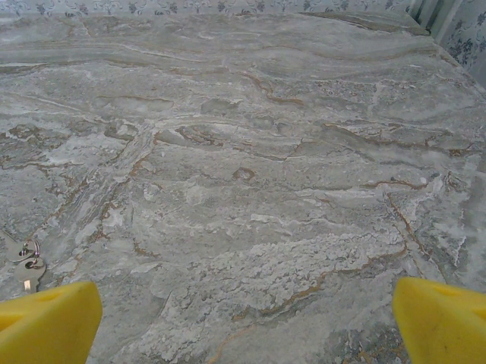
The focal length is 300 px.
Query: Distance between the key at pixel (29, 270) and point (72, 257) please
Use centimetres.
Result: ~2.2 centimetres
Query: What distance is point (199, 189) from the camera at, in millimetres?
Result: ~197 millimetres
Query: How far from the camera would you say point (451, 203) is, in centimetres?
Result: ~19.3 centimetres
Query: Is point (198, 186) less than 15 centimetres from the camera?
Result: no
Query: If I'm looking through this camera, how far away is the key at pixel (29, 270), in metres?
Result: ~0.160 metres
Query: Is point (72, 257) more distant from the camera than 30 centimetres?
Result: no
